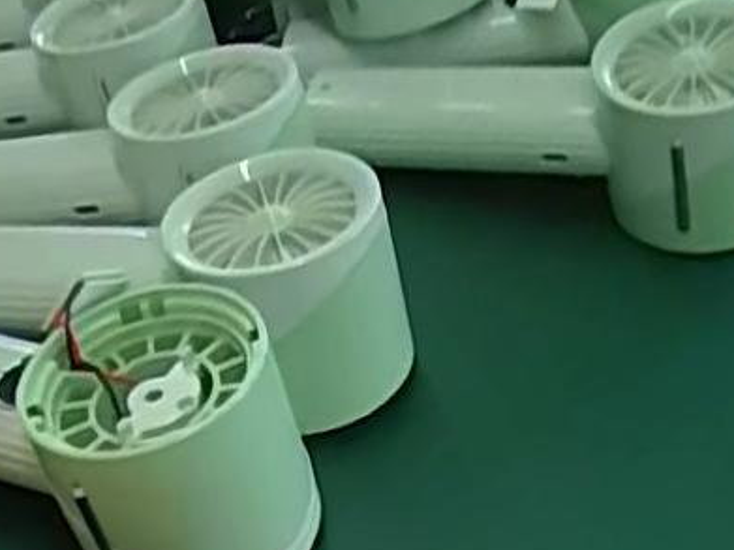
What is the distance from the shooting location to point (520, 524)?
0.372 m

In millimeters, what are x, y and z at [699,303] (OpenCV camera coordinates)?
(114, 10, 414)

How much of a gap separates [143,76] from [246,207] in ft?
0.258

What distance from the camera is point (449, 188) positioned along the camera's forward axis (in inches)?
16.47

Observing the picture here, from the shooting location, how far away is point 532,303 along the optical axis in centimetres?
40.8

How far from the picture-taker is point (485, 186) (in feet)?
1.376

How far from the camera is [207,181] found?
35.4cm

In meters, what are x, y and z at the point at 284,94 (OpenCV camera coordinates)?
(-0.025, -0.055, 0.367)

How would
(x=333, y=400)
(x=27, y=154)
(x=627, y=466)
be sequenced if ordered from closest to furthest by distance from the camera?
(x=333, y=400) → (x=627, y=466) → (x=27, y=154)

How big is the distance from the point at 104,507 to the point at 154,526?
1.3 centimetres

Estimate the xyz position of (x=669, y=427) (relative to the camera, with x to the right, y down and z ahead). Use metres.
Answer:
(0.099, 0.050, 0.393)

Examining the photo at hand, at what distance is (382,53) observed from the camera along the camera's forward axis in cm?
46.2

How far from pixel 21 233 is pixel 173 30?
8.8 cm

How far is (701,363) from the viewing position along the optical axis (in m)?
0.405

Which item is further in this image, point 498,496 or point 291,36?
point 291,36

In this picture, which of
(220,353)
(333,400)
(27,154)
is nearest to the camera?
(220,353)

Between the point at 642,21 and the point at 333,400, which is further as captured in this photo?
the point at 642,21

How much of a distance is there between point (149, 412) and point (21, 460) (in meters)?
0.046

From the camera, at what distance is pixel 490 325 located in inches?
15.73

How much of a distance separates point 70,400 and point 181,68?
0.487 ft

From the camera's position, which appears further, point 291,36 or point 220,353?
point 291,36

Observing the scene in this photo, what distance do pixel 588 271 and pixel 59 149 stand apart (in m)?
0.190

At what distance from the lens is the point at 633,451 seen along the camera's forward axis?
1.283 ft
